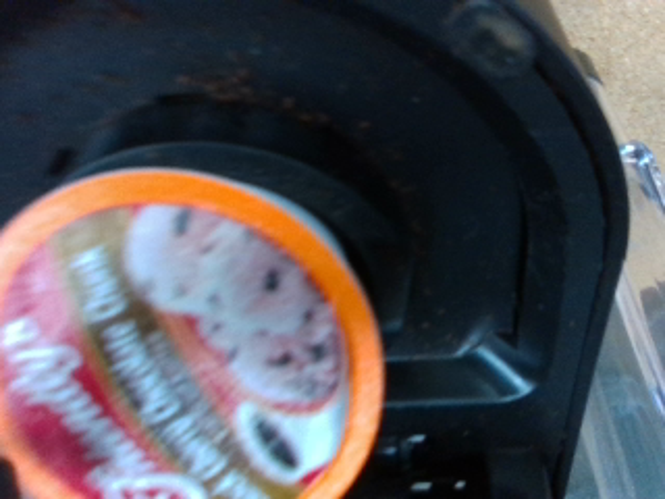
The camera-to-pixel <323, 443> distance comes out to 0.079 m.
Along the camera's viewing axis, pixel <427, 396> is 0.121 m out.
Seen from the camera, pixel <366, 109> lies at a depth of 0.086 m.
